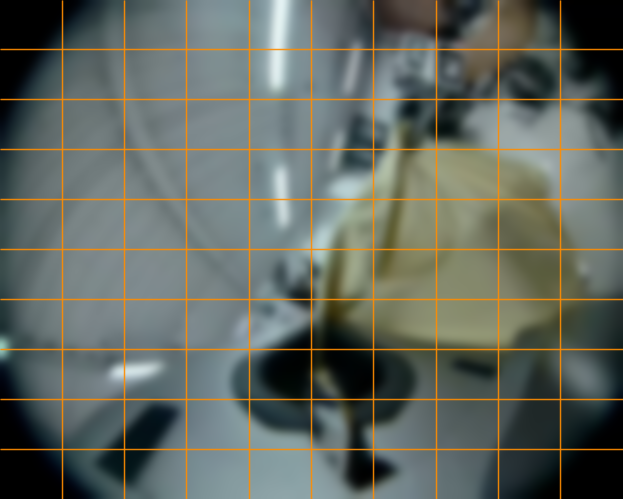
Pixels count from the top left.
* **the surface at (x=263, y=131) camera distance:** 165 centimeters
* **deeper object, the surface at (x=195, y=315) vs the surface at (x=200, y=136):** the surface at (x=195, y=315)
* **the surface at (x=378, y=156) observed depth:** 481 centimeters
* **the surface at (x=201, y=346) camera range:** 222 centimeters
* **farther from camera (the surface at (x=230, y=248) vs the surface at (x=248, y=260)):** the surface at (x=248, y=260)
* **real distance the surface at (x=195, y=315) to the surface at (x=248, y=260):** 143 centimeters
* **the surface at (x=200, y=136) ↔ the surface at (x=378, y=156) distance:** 567 centimeters
